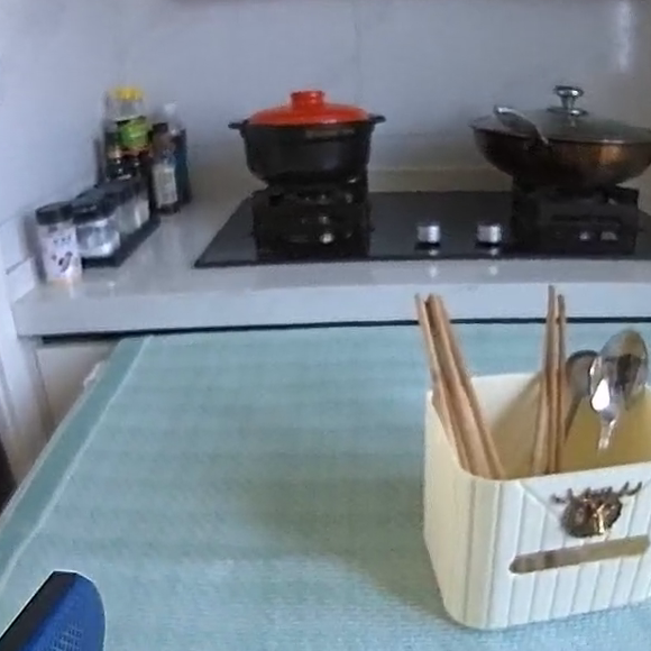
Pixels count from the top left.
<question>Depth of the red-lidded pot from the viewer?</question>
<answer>98.7 cm</answer>
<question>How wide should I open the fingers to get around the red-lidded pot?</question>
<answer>19.8 cm</answer>
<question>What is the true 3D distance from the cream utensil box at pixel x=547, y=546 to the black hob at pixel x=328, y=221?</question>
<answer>75.2 cm</answer>
